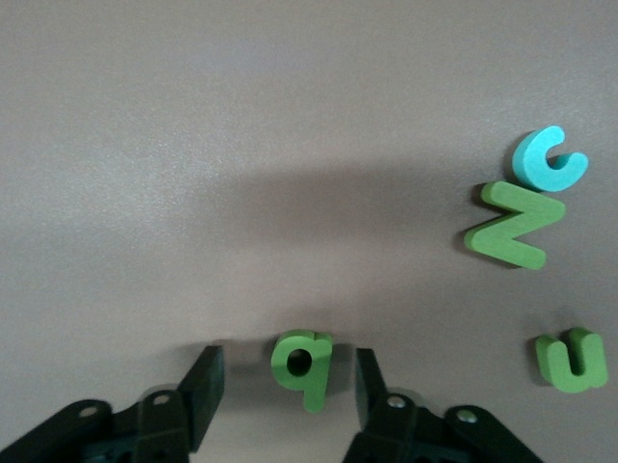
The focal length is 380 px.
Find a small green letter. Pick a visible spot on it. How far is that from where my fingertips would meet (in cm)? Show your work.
Where the fingertips would meet: pixel (288, 377), depth: about 16.4 cm
Small green letter: pixel (303, 351), depth: about 16.1 cm
Forward = object depth - fingertip depth = 16.1 - 16.4 = -0.3 cm
Right of the fingertips: about 0.7 cm
Down from the fingertips: about -1.2 cm
Total distance = sqrt(forward^2 + right^2 + down^2) = sqrt((-0.3)^2 + 0.7^2 + (-1.2)^2) = 1.4 cm
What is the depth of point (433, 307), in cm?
15.9
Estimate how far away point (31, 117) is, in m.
0.145
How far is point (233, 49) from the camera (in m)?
0.145
